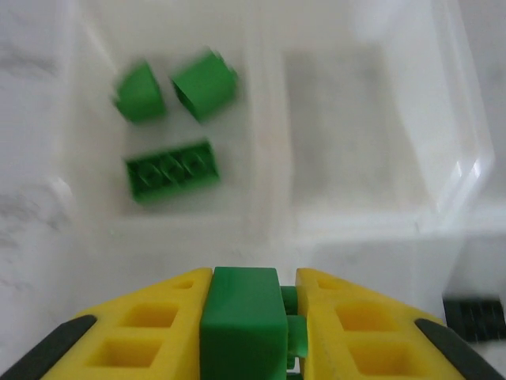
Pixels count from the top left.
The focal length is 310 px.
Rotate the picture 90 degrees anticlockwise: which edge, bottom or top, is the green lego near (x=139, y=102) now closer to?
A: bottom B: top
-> A
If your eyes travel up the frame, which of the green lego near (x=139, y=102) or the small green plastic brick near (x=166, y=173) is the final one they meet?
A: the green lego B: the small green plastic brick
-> A
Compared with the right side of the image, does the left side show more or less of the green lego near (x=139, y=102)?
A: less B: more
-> B
